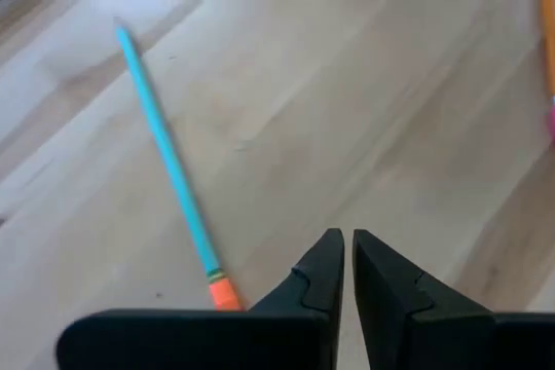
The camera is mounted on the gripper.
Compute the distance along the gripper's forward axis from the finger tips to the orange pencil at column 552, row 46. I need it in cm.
~13.1cm
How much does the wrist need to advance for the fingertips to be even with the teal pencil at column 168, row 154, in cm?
~8.2cm
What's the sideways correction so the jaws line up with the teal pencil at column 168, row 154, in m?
Left: 0.096m
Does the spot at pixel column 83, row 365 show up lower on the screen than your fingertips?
Yes
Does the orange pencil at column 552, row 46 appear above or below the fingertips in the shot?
Above
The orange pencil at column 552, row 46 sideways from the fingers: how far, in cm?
Right: 13.5cm
